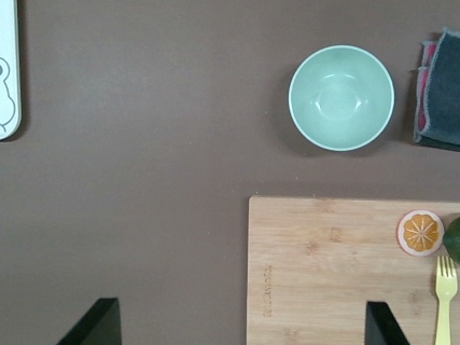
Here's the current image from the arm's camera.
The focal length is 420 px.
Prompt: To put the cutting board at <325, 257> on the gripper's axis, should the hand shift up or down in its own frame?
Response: Down.

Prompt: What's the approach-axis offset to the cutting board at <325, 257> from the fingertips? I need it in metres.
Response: Roughly 0.351 m.

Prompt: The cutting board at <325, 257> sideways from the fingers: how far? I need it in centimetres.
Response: Right by 7.9 cm.

